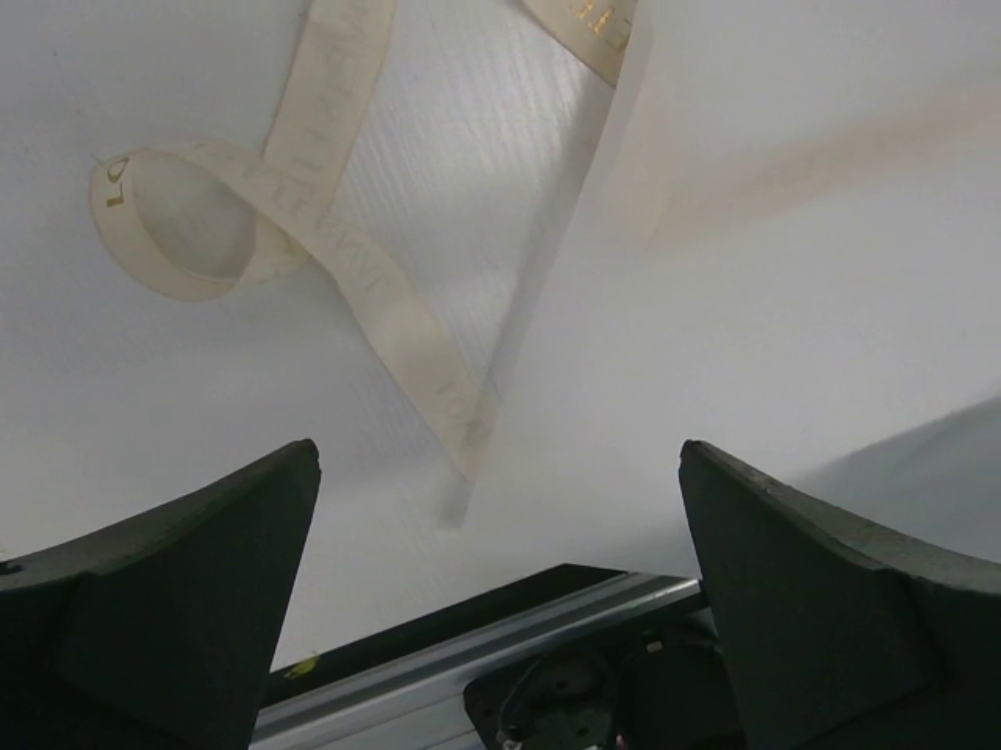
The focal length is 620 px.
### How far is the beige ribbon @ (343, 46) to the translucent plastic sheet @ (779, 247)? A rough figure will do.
18cm

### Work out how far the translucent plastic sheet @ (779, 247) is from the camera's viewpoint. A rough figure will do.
24cm

